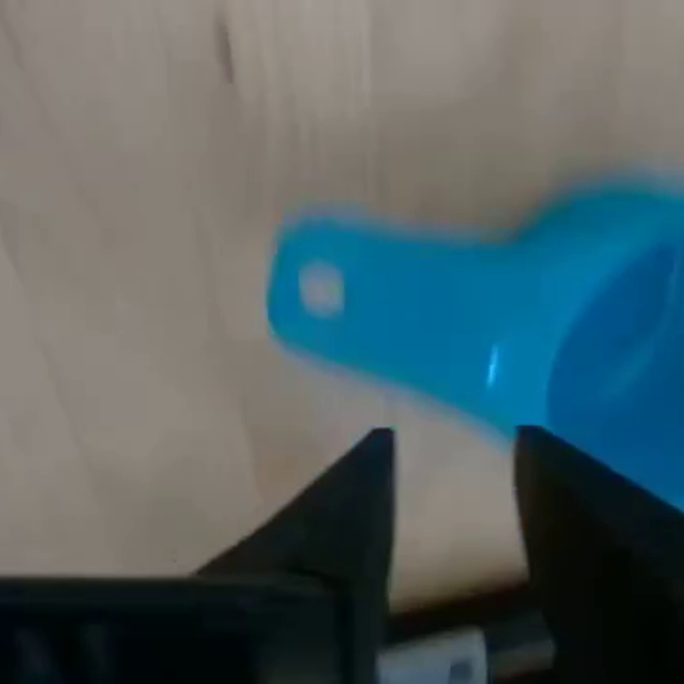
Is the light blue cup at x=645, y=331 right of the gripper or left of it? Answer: right
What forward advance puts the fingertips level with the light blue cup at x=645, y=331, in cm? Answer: 8.1
